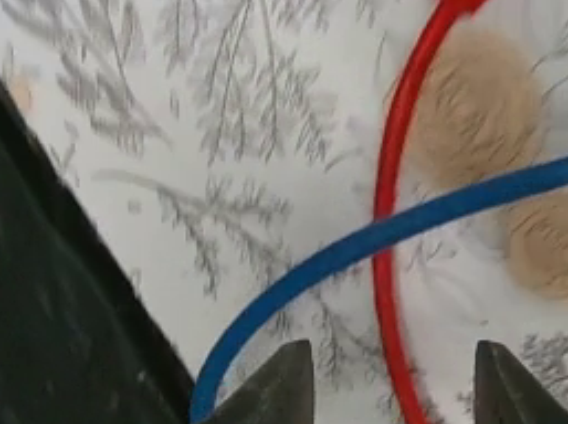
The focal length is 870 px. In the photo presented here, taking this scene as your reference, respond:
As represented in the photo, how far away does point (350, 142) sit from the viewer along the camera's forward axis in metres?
0.233

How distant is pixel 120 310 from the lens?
275 mm

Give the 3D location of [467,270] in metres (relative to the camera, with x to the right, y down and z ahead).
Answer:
(0.048, 0.015, 0.225)

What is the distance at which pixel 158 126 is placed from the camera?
25.8 cm

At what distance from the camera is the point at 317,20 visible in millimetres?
232

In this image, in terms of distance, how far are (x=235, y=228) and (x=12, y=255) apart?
8.2 centimetres

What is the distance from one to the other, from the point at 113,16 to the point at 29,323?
103 mm

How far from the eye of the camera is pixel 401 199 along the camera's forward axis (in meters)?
0.230

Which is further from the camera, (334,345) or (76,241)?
(76,241)

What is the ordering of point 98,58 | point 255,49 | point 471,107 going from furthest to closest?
point 98,58
point 255,49
point 471,107

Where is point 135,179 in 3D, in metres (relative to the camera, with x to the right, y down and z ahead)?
(-0.043, -0.009, 0.264)

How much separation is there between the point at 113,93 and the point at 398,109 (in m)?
0.088

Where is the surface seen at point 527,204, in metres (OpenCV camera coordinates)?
(0.062, -0.002, 0.216)

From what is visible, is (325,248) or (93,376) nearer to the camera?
(325,248)

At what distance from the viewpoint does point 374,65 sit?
0.227 m

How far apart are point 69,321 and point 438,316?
0.398 feet

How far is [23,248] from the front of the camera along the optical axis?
288 millimetres

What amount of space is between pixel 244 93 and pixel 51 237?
0.270ft

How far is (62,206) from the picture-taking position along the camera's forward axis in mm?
278

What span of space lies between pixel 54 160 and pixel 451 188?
0.409 feet

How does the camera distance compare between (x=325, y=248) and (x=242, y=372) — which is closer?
(x=325, y=248)

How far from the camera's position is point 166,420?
27.4 centimetres

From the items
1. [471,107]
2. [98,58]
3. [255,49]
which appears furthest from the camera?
[98,58]
